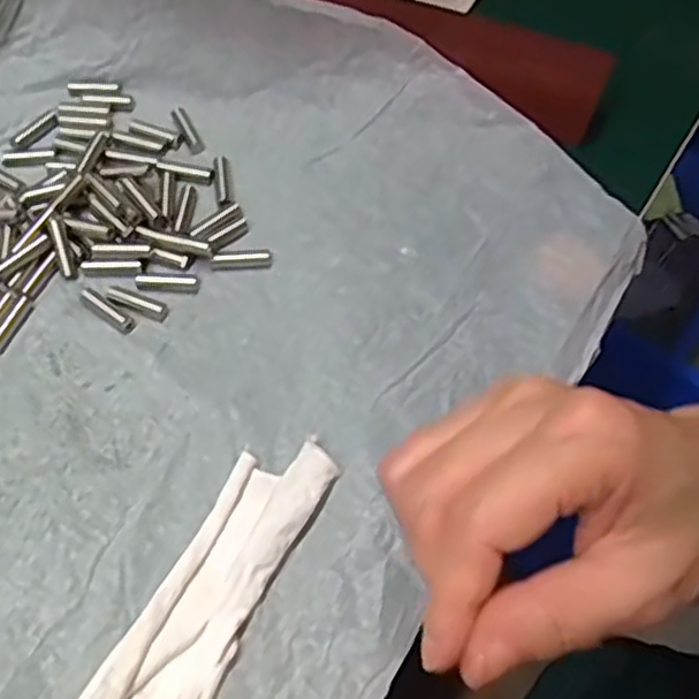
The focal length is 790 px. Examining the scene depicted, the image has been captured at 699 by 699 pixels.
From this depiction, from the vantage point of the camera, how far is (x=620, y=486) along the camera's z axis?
7.70 inches

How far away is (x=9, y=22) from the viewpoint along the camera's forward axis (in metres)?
0.400

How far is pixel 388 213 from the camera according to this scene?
36.9cm

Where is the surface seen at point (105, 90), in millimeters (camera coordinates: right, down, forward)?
(-131, -139, 406)

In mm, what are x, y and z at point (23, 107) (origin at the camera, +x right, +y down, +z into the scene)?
(-173, -129, 397)

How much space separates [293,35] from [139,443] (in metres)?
0.218

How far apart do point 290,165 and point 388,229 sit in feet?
0.208

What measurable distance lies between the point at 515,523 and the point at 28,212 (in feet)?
0.926

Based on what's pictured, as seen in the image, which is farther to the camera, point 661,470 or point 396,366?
point 396,366

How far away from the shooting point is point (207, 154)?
0.391m

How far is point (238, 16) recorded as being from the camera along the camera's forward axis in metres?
0.389

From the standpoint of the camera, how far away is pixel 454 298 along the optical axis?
352 mm

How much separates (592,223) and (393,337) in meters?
0.118

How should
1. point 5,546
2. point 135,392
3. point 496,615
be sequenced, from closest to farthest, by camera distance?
point 496,615
point 5,546
point 135,392

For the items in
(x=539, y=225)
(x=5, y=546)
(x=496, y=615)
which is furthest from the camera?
(x=539, y=225)

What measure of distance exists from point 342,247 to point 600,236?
12.0 cm

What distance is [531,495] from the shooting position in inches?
7.54

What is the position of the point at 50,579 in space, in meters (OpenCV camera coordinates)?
(-0.112, 0.086, 0.285)

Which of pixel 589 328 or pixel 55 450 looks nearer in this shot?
pixel 55 450

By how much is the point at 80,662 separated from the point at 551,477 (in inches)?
7.30

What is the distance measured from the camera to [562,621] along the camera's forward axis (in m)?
0.196

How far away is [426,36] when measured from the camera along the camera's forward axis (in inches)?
15.21

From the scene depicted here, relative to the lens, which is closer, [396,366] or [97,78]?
[396,366]
